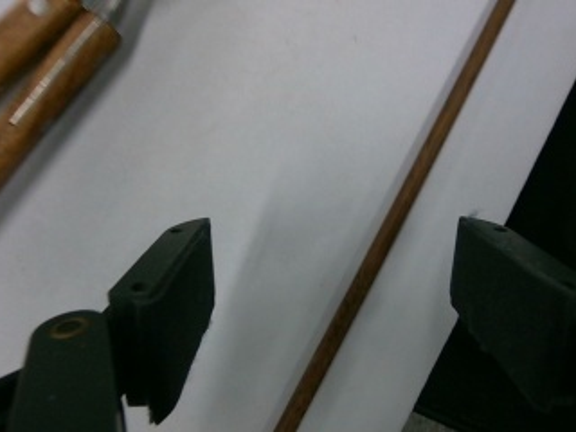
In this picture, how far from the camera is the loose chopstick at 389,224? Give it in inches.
The loose chopstick at 389,224 sits about 5.0 inches away.

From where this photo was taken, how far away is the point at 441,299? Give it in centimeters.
Maybe 12.7 centimeters.

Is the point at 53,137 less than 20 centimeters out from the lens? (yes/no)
Yes.

